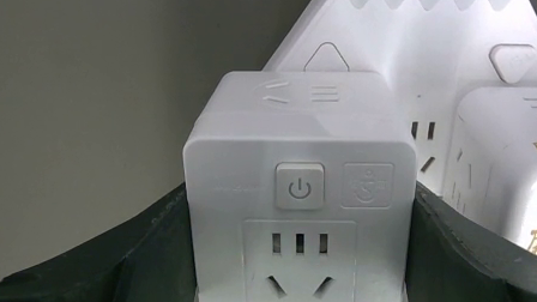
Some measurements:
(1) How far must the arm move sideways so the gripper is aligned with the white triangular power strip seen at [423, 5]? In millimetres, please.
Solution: That's 44 mm right.
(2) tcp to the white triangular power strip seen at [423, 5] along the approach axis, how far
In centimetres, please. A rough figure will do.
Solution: About 6 cm along the axis.
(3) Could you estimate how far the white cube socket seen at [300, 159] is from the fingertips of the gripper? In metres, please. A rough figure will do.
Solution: I estimate 0.04 m.
